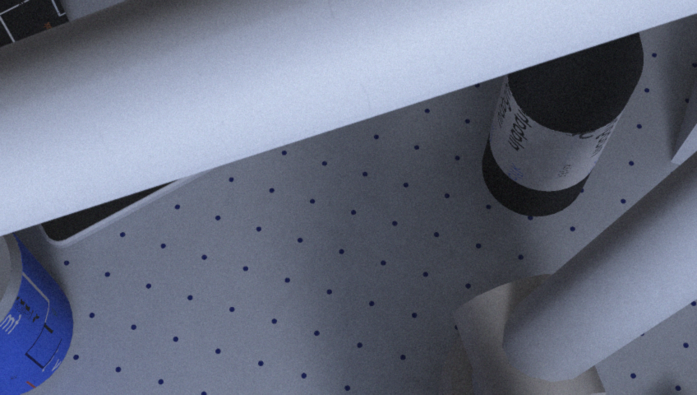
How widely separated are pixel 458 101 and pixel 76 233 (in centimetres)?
23.3

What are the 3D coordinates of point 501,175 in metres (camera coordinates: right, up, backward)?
(0.083, 0.012, -0.609)

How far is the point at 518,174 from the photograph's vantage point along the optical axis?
0.592 meters

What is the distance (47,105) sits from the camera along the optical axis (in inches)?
9.15

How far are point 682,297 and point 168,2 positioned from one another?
0.238 m

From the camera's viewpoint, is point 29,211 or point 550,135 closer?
point 29,211

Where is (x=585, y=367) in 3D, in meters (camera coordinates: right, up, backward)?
(0.099, -0.071, -0.468)

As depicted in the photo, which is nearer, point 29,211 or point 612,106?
point 29,211

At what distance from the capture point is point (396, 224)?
2.084 ft

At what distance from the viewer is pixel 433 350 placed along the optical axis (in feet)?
1.998

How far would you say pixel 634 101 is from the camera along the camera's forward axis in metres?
0.662

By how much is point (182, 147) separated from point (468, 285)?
40.6 centimetres

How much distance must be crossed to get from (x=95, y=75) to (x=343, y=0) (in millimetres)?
54

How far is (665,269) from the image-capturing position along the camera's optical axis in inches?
15.10

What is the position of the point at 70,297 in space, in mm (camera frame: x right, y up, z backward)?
(-154, -55, -620)

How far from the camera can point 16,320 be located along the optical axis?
52.1cm

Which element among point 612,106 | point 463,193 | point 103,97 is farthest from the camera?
point 463,193

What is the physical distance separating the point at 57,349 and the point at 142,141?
0.384 meters

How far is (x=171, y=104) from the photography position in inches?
8.91

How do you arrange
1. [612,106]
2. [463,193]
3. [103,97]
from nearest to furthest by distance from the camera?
1. [103,97]
2. [612,106]
3. [463,193]

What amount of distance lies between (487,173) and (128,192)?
402 millimetres

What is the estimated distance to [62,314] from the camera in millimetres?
586

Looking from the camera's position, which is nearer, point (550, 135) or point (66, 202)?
point (66, 202)
